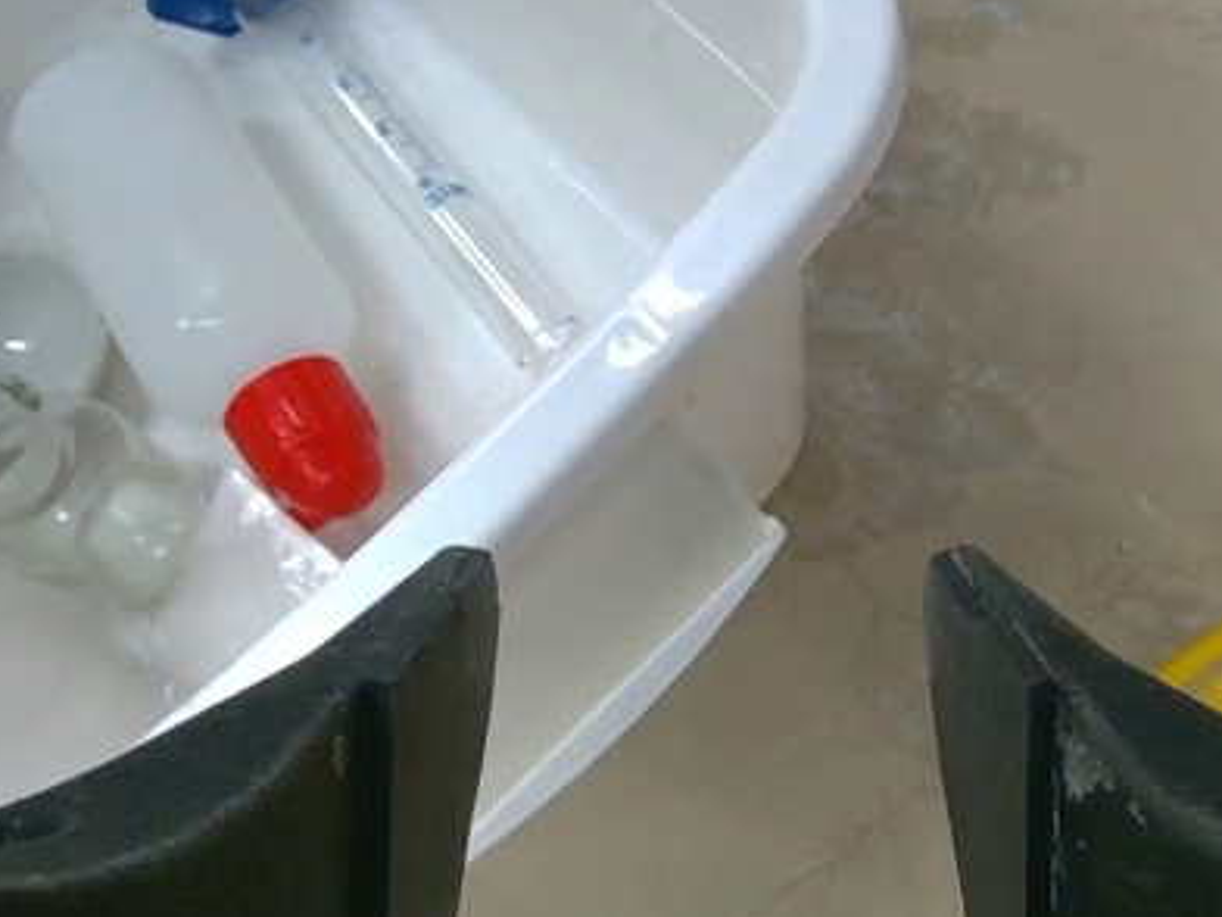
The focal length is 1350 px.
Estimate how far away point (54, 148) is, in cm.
37.1
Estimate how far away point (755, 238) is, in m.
0.194
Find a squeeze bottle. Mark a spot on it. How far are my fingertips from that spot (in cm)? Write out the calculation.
Where the fingertips would meet: at (709, 573), depth ≈ 15.0 cm
Squeeze bottle: at (182, 241), depth ≈ 35.4 cm
Forward = object depth - fingertip depth = 35.4 - 15.0 = 20.4 cm
Right of the fingertips ≈ -14.1 cm
Down from the fingertips ≈ -6.5 cm
Straight-line distance = sqrt(forward^2 + right^2 + down^2) = sqrt(20.4^2 + (-14.1)^2 + (-6.5)^2) = 25.6 cm
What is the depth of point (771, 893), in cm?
33.0
